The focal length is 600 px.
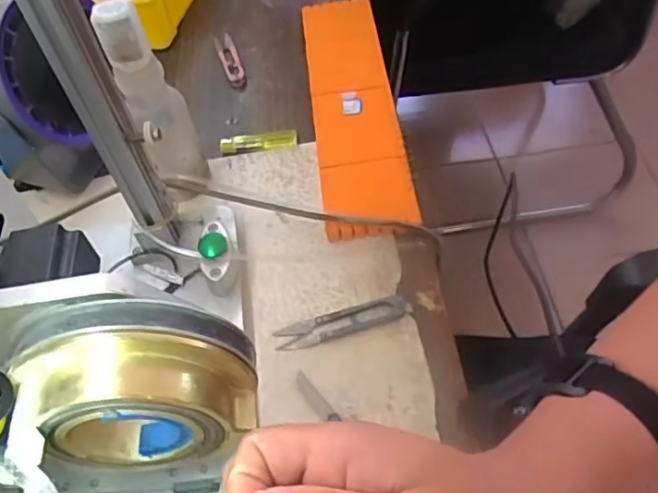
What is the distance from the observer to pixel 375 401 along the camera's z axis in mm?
439

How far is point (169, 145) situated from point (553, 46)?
74.7 centimetres

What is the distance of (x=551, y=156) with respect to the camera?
4.688ft

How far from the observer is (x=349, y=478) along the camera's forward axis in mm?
241

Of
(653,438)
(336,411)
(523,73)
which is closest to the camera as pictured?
(653,438)

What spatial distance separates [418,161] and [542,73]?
56.0 centimetres

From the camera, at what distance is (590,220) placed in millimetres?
1276

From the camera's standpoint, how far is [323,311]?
48.6cm

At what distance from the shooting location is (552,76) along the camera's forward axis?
1039mm

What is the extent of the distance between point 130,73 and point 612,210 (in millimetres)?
1100

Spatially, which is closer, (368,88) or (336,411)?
(336,411)

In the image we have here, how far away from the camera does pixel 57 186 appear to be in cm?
56.5

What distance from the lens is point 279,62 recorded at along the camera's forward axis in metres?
0.67

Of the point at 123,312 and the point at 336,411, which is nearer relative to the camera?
the point at 123,312

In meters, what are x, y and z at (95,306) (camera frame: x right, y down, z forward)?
(-0.103, 0.026, 0.255)

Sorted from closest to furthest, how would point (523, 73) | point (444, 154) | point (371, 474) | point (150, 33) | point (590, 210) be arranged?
1. point (371, 474)
2. point (150, 33)
3. point (523, 73)
4. point (590, 210)
5. point (444, 154)

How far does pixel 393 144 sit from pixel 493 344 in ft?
0.73

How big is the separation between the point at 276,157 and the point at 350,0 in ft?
0.79

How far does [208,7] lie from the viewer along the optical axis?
2.379ft

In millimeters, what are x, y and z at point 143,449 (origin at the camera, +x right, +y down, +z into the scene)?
(-97, 106, 306)

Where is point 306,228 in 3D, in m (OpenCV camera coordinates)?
(-0.021, -0.016, 0.528)

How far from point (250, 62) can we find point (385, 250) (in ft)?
0.98

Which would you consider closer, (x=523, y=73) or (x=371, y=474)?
(x=371, y=474)
